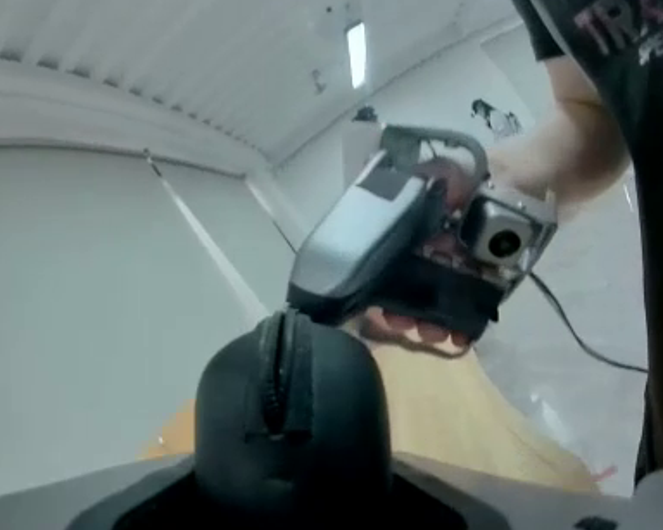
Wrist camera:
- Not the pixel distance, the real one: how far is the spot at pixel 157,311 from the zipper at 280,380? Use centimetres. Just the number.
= 122.3
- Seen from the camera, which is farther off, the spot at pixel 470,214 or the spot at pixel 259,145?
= spot at pixel 259,145
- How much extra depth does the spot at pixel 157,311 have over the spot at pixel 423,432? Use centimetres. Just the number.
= 58.9
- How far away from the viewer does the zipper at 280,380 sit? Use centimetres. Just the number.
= 7.4
